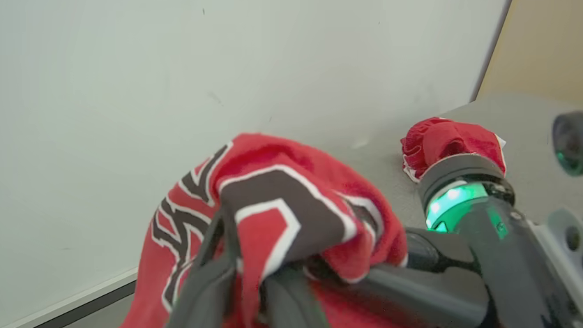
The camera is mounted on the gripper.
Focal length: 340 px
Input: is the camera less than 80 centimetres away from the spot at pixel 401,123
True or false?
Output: False.
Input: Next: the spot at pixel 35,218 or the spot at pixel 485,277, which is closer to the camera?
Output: Comparing the spot at pixel 35,218 with the spot at pixel 485,277, the nearer to the camera is the spot at pixel 485,277.
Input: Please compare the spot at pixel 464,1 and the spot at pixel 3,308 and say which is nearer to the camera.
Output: Looking at the spot at pixel 464,1 and the spot at pixel 3,308, what sits nearer the lens is the spot at pixel 3,308.
